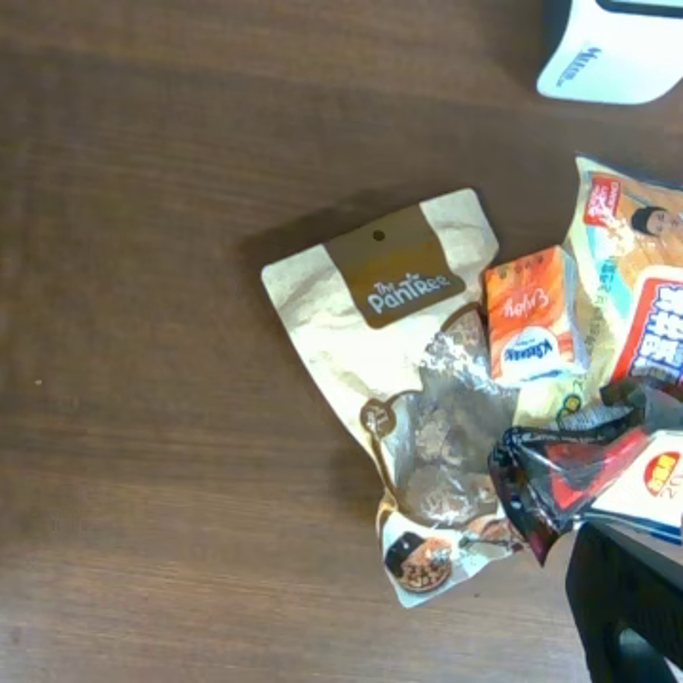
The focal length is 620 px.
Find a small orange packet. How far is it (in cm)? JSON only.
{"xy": [537, 344], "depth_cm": 35.1}
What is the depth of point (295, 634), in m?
0.384
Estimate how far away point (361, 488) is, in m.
0.393
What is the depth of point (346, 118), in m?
0.417
